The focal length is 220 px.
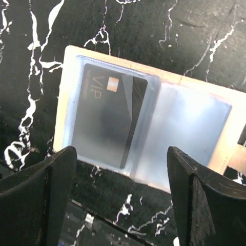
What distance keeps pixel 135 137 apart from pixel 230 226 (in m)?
0.14

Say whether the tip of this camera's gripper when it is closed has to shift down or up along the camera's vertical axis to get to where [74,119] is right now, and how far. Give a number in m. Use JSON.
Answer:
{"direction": "up", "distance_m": 0.023}

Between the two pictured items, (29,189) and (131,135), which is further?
(131,135)

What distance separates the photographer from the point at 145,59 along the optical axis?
18.1 cm

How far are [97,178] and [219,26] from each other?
174 mm

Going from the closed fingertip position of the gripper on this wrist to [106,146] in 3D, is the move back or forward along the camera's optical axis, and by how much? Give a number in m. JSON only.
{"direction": "forward", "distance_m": 0.054}

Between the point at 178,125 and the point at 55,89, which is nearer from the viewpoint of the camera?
the point at 178,125

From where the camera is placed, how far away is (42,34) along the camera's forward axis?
19.9cm

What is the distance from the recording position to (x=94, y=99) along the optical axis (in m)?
0.19

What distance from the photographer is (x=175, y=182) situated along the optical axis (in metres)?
0.12

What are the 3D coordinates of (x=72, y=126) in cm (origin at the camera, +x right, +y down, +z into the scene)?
(-4.6, 0.4, 20.7)

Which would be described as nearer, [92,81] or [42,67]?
[92,81]

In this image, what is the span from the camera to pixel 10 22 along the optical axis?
0.20 meters

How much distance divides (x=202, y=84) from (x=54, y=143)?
0.490 feet

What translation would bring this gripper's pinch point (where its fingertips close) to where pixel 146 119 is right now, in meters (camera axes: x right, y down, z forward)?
(0.022, -0.022, 0.036)

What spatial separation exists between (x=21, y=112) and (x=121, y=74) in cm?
11.7

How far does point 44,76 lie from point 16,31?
0.05 m

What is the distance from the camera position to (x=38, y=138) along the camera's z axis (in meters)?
0.23

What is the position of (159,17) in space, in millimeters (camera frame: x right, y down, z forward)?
(28, -81, 169)

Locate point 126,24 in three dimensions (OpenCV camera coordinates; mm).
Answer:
(3, -78, 177)

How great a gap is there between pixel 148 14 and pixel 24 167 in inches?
7.93

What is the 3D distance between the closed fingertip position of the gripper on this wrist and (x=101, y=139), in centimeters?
5.6

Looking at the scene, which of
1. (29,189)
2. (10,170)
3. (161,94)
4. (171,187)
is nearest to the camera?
(29,189)

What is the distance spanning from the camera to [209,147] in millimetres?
179

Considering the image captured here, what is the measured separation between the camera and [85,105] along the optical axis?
0.20 meters

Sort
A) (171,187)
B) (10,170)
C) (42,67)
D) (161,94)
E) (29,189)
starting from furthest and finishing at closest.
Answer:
(10,170) → (42,67) → (161,94) → (171,187) → (29,189)

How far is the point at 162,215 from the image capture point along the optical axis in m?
0.22
